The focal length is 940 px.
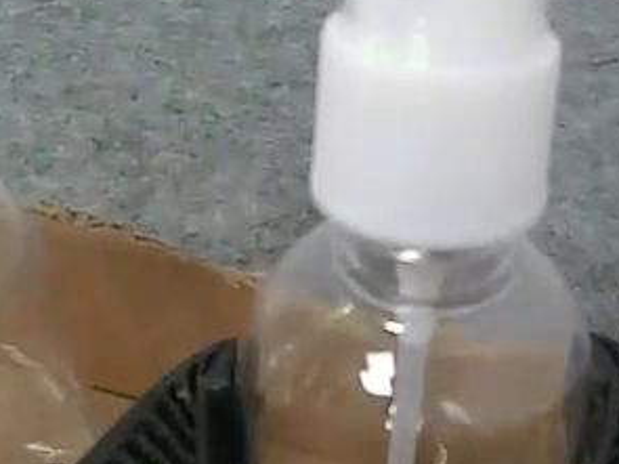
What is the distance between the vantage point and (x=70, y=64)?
0.311 metres

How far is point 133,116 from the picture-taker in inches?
11.88

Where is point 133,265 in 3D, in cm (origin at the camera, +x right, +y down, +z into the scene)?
(-3.3, 0.6, 18.7)

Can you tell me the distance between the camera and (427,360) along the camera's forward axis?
11.5cm

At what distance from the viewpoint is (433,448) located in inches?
4.64

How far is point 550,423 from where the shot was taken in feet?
0.381

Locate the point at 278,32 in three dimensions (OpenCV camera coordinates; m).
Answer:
(-0.011, -0.067, 0.318)

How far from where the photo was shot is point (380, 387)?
0.116m

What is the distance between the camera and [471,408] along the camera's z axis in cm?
11.5

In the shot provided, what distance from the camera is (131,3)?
12.46 inches

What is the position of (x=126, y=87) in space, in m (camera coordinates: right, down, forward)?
(-0.057, -0.046, 0.308)

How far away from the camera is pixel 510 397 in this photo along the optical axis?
0.115m
